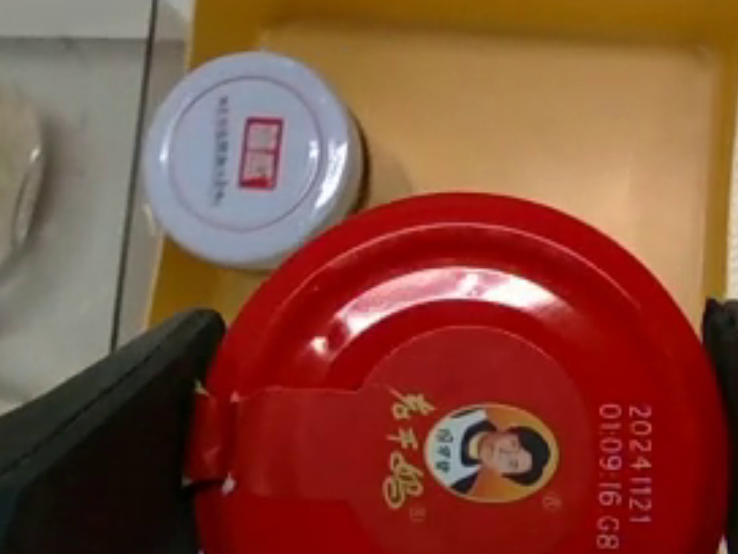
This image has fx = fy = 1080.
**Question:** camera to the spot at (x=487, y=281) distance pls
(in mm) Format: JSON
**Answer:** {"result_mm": 121}

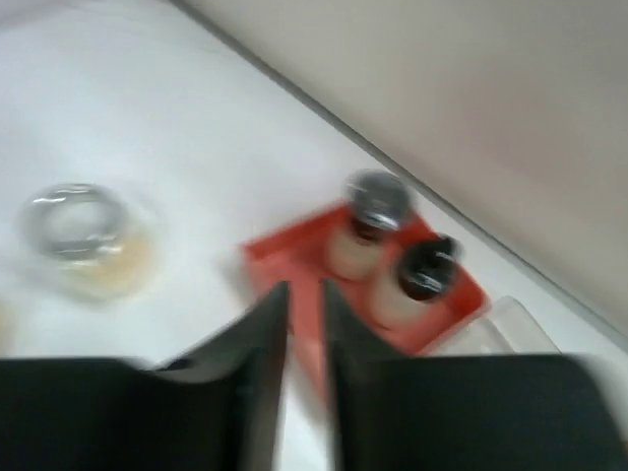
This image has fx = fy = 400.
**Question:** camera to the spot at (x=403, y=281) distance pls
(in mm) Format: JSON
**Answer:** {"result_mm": 360}

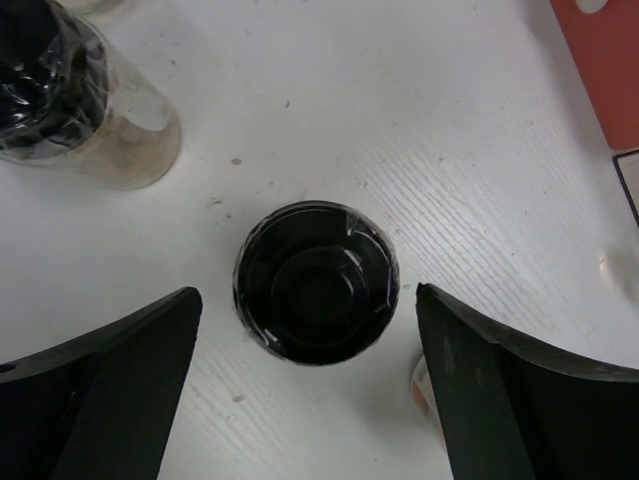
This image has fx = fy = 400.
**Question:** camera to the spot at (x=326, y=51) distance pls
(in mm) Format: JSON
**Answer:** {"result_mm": 237}

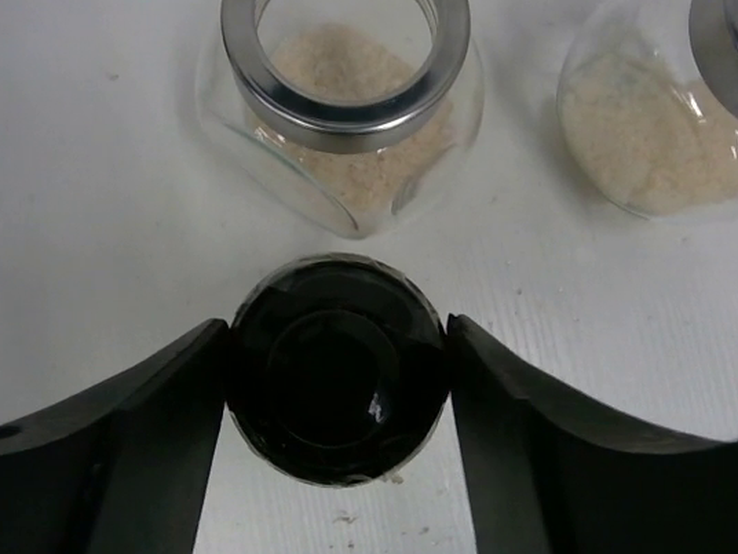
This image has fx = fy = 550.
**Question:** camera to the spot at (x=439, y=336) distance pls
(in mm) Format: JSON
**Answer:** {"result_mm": 137}

